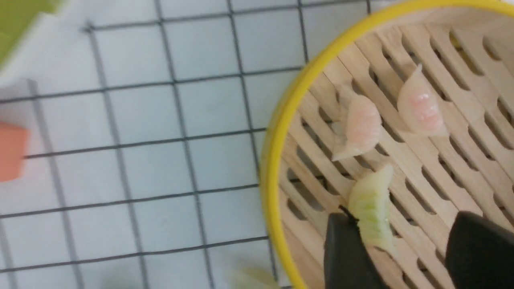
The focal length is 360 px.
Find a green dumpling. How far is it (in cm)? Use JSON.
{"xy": [371, 212], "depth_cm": 23.6}
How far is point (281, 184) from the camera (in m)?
0.251
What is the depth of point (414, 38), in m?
0.241
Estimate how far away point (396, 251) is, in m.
0.255
